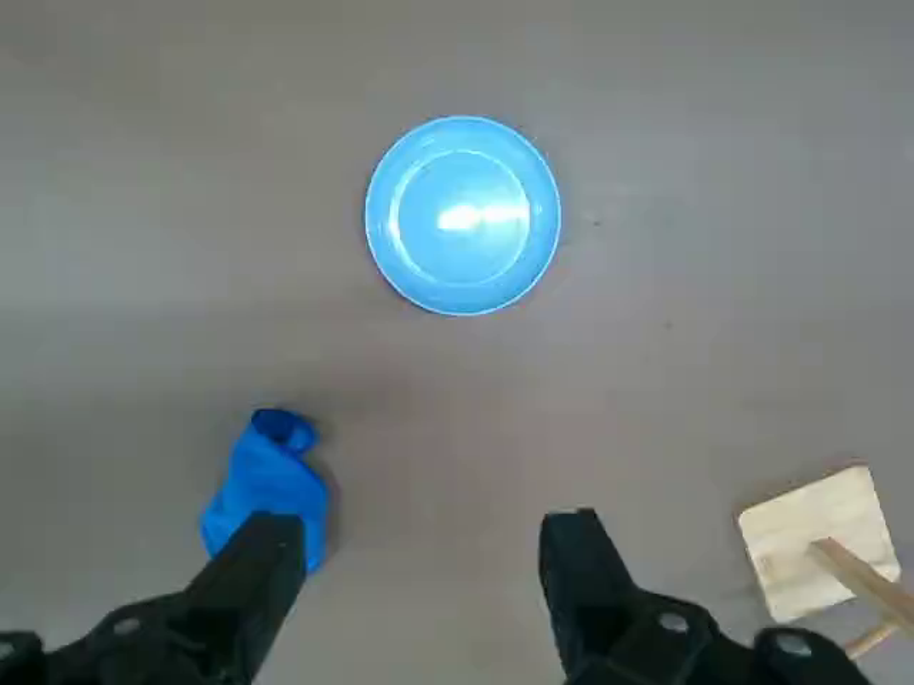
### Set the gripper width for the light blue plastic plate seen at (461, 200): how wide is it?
About 0.198 m

